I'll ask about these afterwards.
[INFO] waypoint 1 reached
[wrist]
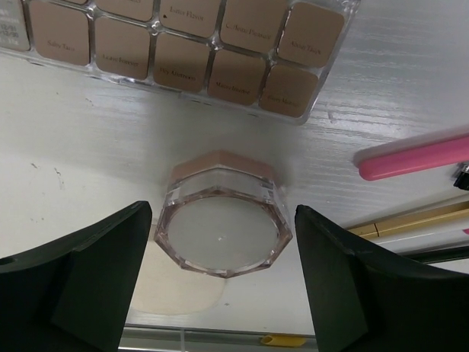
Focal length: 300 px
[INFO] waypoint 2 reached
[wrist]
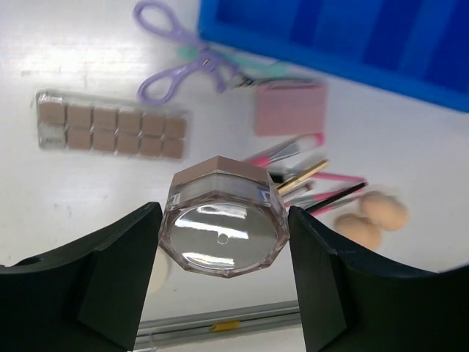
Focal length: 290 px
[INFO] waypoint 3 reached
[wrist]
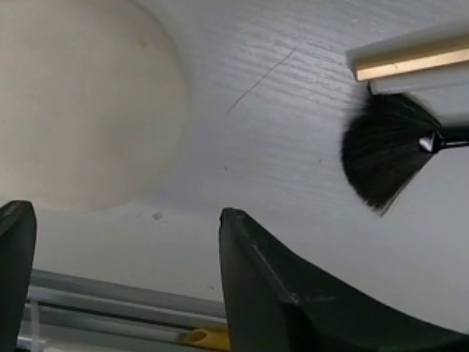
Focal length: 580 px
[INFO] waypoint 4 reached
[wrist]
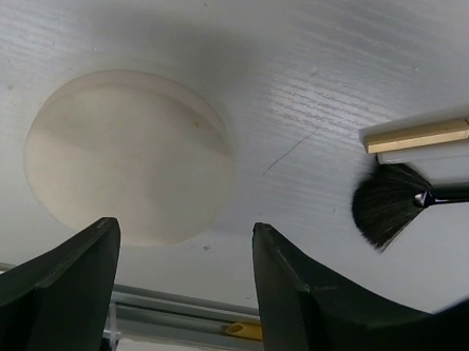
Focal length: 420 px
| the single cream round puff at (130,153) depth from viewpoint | 0.165m |
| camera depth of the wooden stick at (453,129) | 0.175m |
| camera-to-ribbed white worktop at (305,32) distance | 0.151m |
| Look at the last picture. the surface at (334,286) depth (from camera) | 0.089m |
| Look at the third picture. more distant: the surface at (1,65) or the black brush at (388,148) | the black brush at (388,148) |
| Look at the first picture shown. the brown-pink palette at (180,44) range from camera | 0.107m |
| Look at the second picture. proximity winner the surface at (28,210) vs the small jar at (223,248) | the small jar at (223,248) |
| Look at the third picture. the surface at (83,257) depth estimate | 0.245m |
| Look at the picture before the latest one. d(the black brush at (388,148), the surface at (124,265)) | 0.119m |
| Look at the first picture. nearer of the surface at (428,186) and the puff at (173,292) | the surface at (428,186) |
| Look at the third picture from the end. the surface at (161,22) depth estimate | 0.246m |
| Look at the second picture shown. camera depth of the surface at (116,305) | 0.095m |
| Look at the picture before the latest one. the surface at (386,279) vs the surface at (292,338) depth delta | 0.202m |
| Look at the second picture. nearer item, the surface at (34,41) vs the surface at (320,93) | the surface at (34,41) |
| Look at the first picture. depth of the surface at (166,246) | 0.146m |
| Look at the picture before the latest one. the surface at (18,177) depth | 0.196m |
